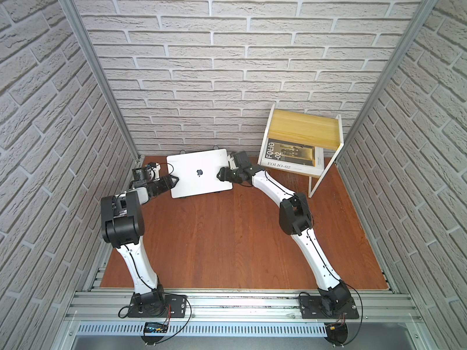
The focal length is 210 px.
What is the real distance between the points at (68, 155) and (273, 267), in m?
0.862
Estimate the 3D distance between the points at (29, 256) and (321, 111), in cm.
124.1
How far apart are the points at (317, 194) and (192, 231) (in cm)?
61.5
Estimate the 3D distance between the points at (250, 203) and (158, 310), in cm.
57.4
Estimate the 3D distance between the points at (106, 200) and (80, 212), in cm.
31.8
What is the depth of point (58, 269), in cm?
69.6
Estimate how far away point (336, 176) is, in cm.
114.4
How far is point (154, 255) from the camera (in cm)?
87.4
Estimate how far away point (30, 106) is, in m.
0.575
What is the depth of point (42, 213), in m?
0.626
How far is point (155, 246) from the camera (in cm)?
89.6
